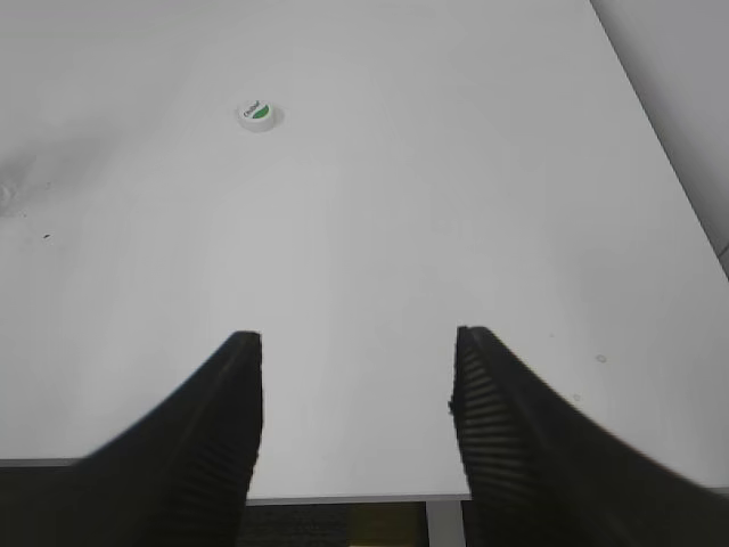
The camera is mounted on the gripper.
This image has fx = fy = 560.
the small white disc at <259, 114> camera distance: 49.6 cm
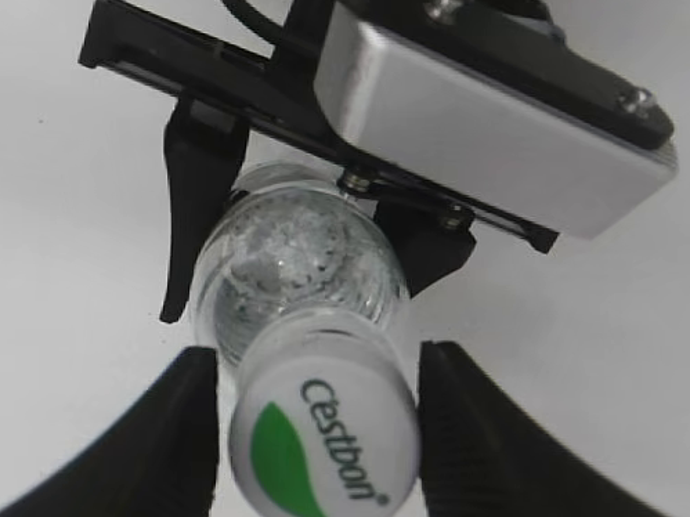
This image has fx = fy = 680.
the cap at <322, 456> camera distance: 10.7 cm
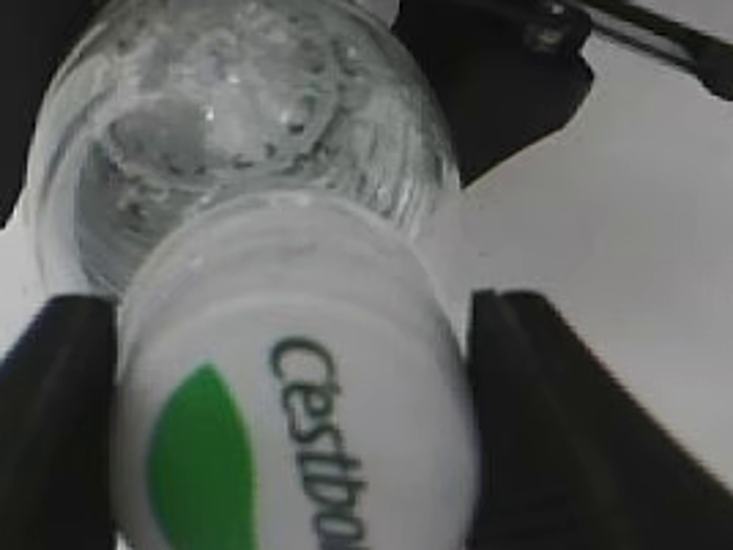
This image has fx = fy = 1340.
the white cap at <294, 441> camera distance: 10.7 cm
